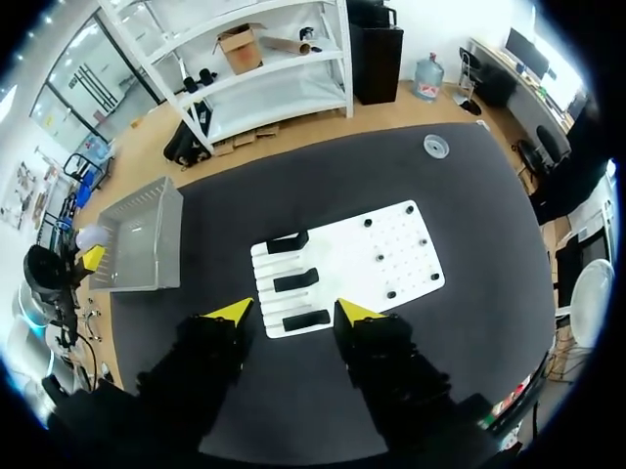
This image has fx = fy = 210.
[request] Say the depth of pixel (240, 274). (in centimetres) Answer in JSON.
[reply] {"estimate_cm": 34.0}
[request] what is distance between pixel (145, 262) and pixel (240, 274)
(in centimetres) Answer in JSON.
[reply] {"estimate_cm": 27.9}
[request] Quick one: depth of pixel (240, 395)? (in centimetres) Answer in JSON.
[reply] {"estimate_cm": 25.8}
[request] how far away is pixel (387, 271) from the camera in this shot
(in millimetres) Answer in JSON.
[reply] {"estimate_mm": 295}
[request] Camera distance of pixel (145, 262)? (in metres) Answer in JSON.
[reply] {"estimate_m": 0.394}
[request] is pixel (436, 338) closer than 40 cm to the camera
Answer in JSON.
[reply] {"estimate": true}
